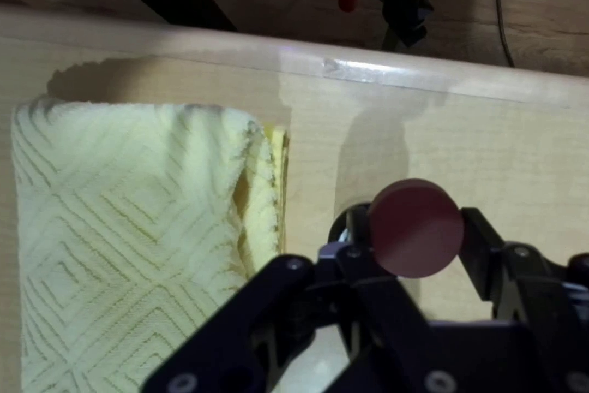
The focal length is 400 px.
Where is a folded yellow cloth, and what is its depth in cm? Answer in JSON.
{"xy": [129, 245], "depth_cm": 23.5}
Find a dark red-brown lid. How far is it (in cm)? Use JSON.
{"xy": [416, 234], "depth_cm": 16.2}
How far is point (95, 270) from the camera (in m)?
0.236
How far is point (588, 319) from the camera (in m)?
0.116
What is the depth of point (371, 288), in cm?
10.0
